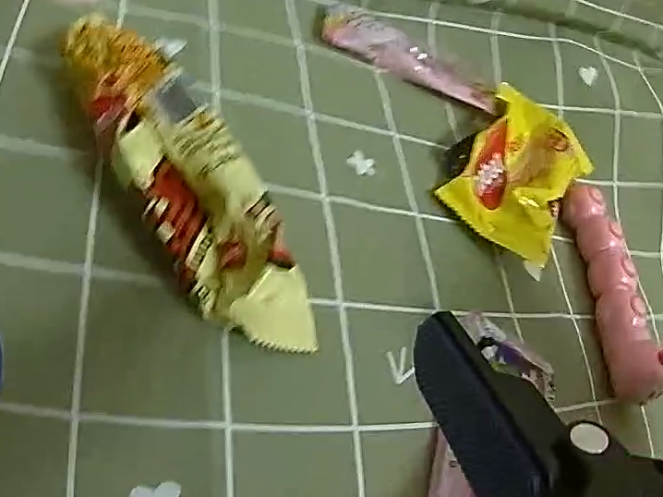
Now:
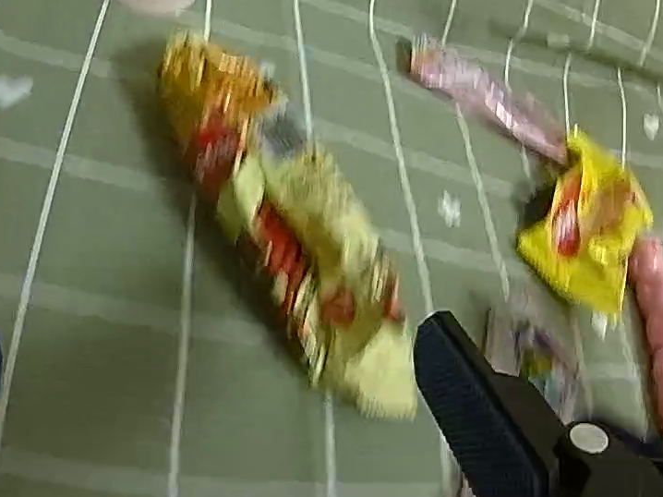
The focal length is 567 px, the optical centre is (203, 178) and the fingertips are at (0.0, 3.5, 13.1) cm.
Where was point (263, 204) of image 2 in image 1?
[161, 165]
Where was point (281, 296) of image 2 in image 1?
[170, 242]
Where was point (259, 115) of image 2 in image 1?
[155, 85]
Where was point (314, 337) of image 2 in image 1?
[207, 280]
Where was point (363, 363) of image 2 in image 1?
[251, 300]
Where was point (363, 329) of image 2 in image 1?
[253, 271]
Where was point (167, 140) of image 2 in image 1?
[78, 114]
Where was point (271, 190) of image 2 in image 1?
[167, 152]
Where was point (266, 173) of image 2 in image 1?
[162, 136]
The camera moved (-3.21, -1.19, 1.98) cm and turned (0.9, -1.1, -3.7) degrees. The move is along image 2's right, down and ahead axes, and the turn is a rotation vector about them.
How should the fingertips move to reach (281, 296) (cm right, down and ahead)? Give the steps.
In image 1: (170, 242)
Lens distortion: small
Corrected for the turn = (170, 242) rotated by (-0.9, 1.1, 3.7) degrees = (177, 249)
Disparity in x = 177 - 281 = -104 px
Pixels from centre = 177 - 203 = -26 px
Depth = (focal length * move right - pixels from centre * move ahead) / disparity = (567 * (-3.21) - (-26) * 1.98) / (-104) = (-1820.07 - (-51.48)) / (-104) = -1768.59 / (-104) = 17.0 cm
Right of the camera = (x - centre x) * depth / focal length = (281 - 203) * 17.0 / 567 = 2.3 cm
Down from the camera = (y - centre y) * depth / focal length = (296 - 178) * 17.0 / 567 = 3.5 cm
Offset = (right, down, depth) - fingertips = (2.3, 3.5, 17.0) - (0.0, 3.5, 13.1) = (2.3, 0.0, 3.9) cm
If I closed now, would that point be between the fingertips? no
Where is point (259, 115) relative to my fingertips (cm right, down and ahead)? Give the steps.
In image 1: (155, 85)
Lens distortion: small
Corrected for the turn = (155, 85) rotated by (-0.9, 1.1, 3.7) degrees = (172, 92)
Disparity in x = 172 - 259 = -87 px
Pixels from centre = 172 - 203 = -31 px
Depth = (focal length * move right - pixels from centre * move ahead) / disparity = (567 * (-3.21) - (-31) * 1.98) / (-87) = (-1820.07 - (-61.38)) / (-87) = -1758.69 / (-87) = 20.2 cm
Right of the camera = (x - centre x) * depth / focal length = (259 - 203) * 20.2 / 567 = 2.0 cm
Down from the camera = (y - centre y) * depth / focal length = (115 - 178) * 20.2 / 567 = -2.2 cm
Offset = (right, down, depth) - fingertips = (2.0, -2.2, 20.2) - (0.0, 3.5, 13.1) = (2.0, -5.7, 7.1) cm
If I closed now, would that point be between the fingertips? no
